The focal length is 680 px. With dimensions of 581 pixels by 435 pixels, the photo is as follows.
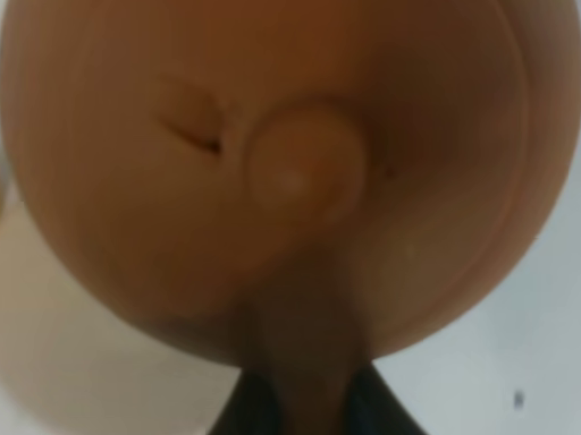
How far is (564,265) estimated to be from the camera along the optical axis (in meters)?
0.284

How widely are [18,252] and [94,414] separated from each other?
0.070m

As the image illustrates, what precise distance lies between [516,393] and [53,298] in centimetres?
19.3

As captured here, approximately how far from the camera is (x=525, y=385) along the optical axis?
0.293 meters

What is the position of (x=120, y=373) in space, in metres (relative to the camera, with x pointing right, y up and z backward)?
(-0.065, -0.060, -0.262)

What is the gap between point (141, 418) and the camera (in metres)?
0.268

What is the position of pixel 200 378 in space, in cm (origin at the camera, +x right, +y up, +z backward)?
(-3.6, -6.4, -26.9)

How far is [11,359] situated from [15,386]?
1.1 centimetres

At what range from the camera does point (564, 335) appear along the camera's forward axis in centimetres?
29.0

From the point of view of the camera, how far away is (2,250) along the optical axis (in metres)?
0.245

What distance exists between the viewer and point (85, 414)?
0.263 meters

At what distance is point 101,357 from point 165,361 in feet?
0.079

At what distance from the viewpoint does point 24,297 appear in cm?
24.9

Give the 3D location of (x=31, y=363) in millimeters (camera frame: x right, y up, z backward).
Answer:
(-97, -55, -255)

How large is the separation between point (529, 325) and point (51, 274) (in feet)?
0.626

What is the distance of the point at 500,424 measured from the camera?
29.6 centimetres

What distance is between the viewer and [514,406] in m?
0.295
